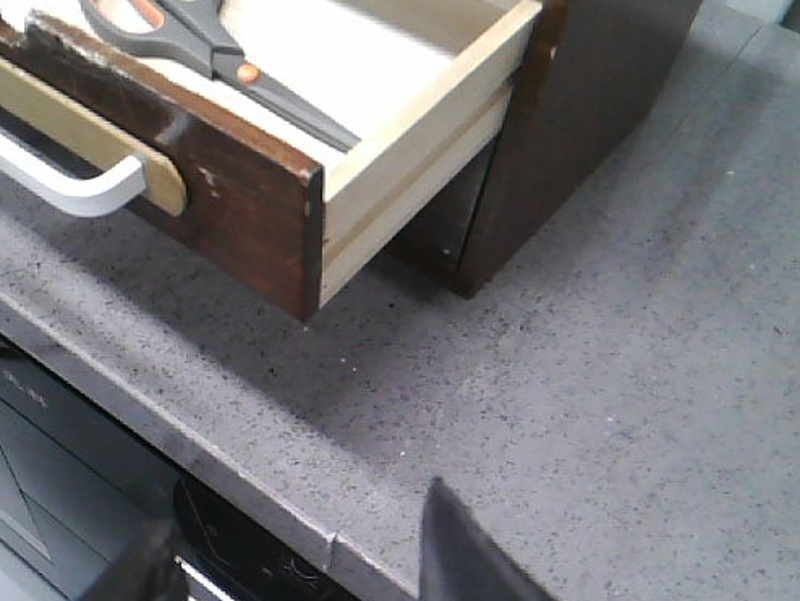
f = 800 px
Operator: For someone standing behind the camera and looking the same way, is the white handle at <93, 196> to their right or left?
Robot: Left.
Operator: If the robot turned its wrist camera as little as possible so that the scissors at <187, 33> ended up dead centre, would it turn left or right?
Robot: Left.
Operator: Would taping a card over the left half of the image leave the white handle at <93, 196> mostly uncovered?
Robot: No.
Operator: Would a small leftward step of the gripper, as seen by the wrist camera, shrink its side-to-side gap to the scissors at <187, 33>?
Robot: Yes.
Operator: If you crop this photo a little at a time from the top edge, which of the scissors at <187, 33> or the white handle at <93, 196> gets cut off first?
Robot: The scissors.
